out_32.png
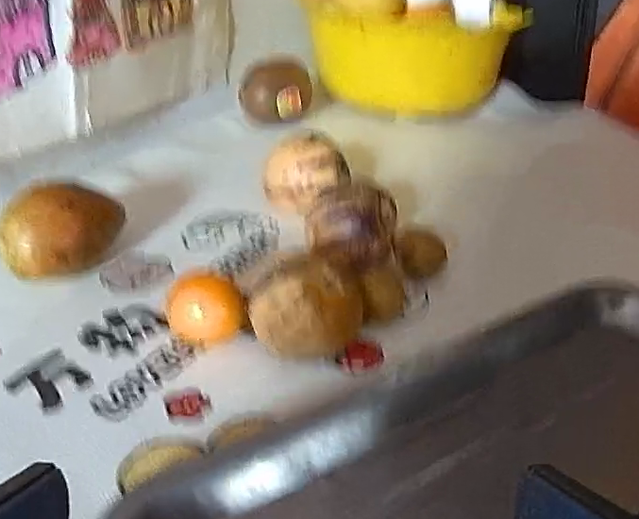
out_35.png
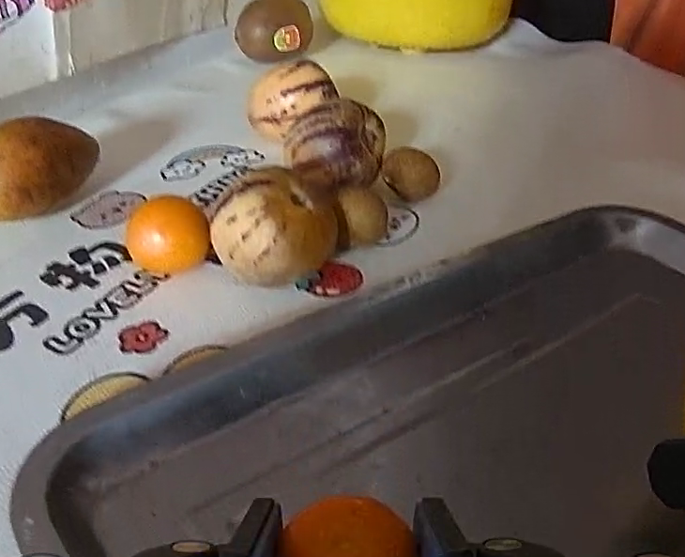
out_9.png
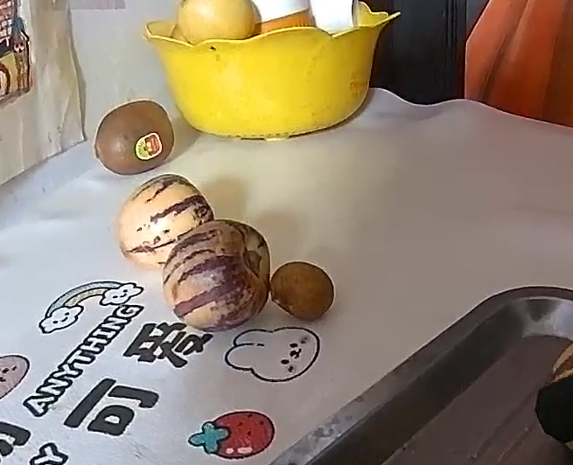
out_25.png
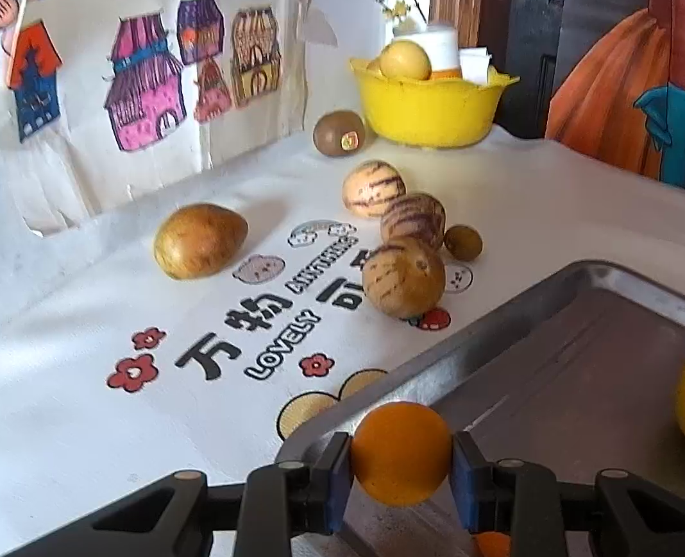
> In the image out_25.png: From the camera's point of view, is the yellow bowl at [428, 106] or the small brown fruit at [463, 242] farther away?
the yellow bowl
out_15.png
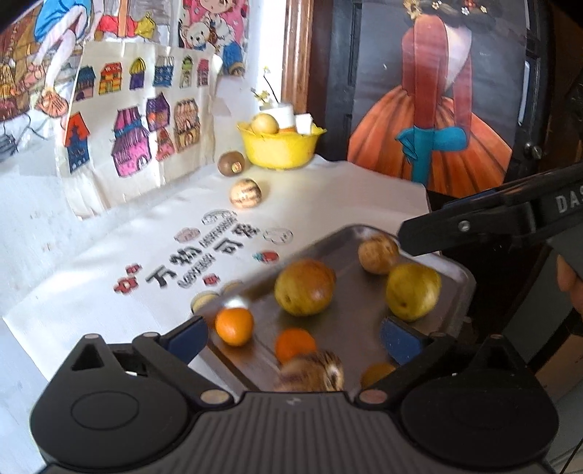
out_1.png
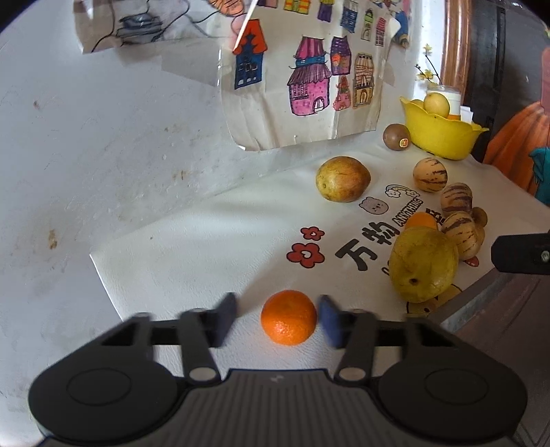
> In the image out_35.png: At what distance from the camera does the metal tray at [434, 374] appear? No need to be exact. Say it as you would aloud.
two hundred thirty-nine millimetres
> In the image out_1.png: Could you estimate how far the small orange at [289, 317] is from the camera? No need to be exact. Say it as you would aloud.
one hundred thirty-eight millimetres
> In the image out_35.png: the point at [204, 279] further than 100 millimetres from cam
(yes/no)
yes
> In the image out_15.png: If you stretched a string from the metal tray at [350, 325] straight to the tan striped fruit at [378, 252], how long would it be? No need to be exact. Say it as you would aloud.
ninety-three millimetres
